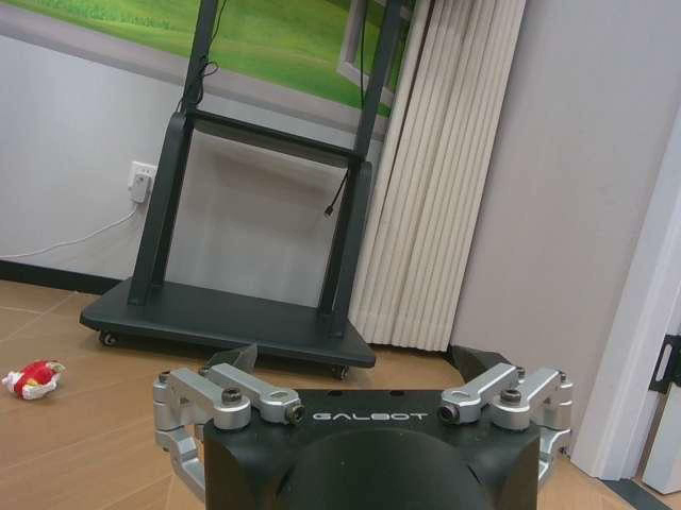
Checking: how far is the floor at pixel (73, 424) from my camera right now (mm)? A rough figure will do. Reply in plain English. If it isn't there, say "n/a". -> Roughly 657 mm.
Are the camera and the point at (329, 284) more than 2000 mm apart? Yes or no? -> No
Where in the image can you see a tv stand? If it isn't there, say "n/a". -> (229, 318)
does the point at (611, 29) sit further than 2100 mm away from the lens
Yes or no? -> No
